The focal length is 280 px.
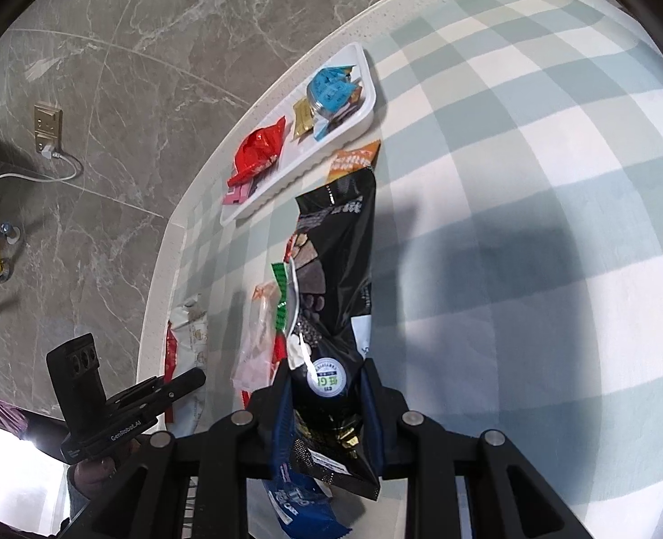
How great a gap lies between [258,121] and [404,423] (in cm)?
49.3

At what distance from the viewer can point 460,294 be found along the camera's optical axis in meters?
0.140

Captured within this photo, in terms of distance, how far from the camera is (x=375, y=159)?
0.224 metres

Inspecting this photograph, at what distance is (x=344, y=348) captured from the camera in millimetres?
107

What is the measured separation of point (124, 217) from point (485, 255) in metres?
0.825

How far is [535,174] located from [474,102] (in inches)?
3.36

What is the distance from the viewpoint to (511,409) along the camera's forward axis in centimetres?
9.8

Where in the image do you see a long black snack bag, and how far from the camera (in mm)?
[338,272], 114 mm

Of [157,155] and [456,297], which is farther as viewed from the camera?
[157,155]

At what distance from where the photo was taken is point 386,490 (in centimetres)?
12.5

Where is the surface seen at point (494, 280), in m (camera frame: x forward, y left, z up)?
(0.128, -0.086, -0.004)

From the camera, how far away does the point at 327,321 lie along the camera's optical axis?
0.359 ft

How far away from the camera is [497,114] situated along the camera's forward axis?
148 millimetres

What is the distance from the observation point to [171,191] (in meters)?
0.602

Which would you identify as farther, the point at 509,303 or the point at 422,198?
the point at 422,198

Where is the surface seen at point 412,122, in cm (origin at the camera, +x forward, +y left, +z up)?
(20.6, -6.9, 12.8)

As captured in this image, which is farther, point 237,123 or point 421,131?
point 237,123

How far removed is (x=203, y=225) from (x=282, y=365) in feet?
1.746
